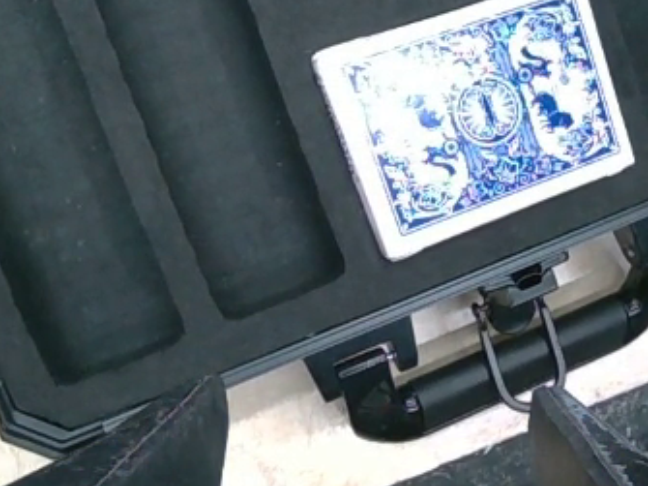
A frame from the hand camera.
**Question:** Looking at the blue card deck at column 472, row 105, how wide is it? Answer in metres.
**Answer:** 0.089 metres

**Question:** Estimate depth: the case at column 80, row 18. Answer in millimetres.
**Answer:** 236 millimetres

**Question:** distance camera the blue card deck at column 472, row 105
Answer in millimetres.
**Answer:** 262 millimetres

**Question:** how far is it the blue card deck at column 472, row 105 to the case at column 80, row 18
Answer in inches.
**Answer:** 4.6 inches

